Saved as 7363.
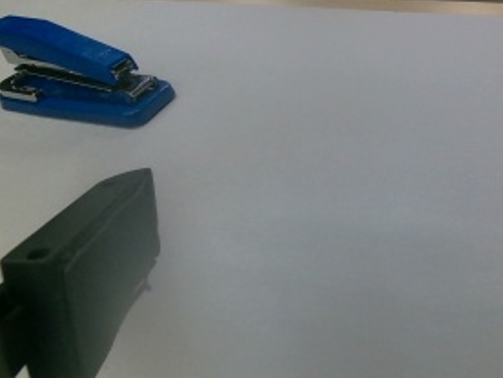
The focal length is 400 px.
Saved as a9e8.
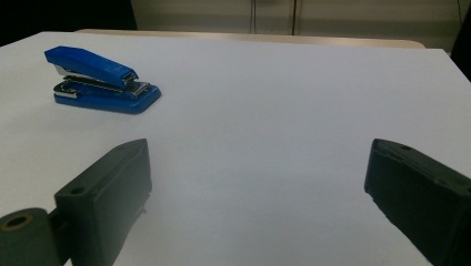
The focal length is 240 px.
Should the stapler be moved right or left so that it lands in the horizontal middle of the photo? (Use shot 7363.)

right

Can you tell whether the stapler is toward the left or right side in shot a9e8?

left

